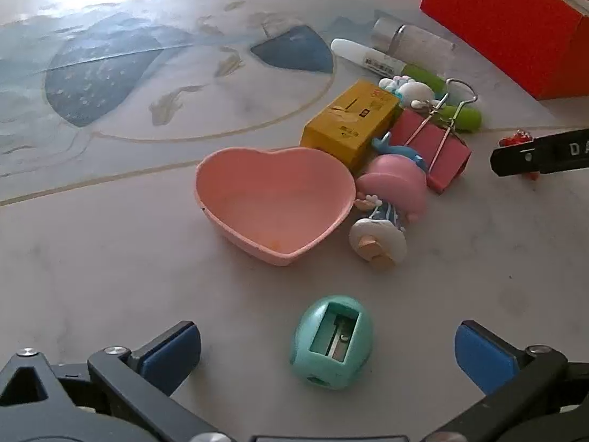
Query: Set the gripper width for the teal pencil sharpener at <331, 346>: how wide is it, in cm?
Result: 2.9 cm
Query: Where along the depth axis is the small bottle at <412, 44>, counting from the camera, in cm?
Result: 29.5 cm
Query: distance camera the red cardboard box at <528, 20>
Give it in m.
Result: 0.331 m
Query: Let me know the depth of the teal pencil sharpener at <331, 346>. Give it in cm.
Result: 14.4 cm
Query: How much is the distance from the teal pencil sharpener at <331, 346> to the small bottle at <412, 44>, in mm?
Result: 253 mm
